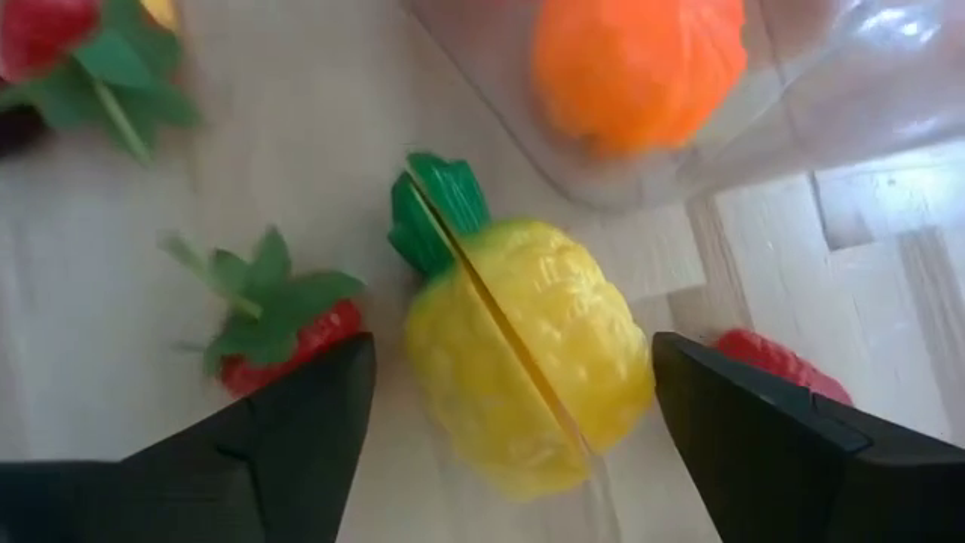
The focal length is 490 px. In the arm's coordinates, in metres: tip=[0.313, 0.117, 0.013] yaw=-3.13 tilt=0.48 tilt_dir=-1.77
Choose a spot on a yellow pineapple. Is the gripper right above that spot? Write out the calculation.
Yellow pineapple: at (519, 362)
Spot straight below the gripper: (529, 353)
Error right in the picture: about -0.005 m
Error up in the picture: about -0.001 m
Picture right, in the arm's axes = (cos(yaw), sin(yaw)) = (cos(-3.13), sin(-3.13)) = (-1.000, -0.012)
Picture up, in the arm's axes = (-sin(yaw), cos(yaw)) = (0.012, -1.000)
Move = error right * picture right + error up * picture up = -0.005 * (-1.000, -0.012) + (-0.001) * (0.012, -1.000) = (0.005, 0.001) m
Goal = tip + move = (0.313, 0.117) + (0.005, 0.001) = (0.318, 0.118) m
Length of the move = sqrt(0.005^2 + 0.001^2) = 0.005 m
Lined up (within 0.02 m)? 0.005 < 0.02, so yes
